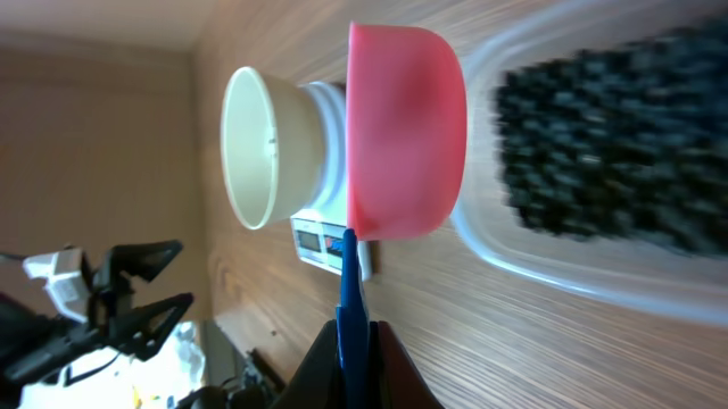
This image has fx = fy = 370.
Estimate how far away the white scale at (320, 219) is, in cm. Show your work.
Real size ≈ 22.3 cm
Edges: (315, 265), (330, 84)
Size in the image = √((330 − 315)² + (265 − 84)²) = 182 px
Distance = focal length × real size ÷ size in the image = 370 × 22.3 ÷ 182 = 45.3 cm
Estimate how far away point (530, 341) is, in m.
0.253
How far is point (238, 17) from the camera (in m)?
0.662
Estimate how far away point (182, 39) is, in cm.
93.2
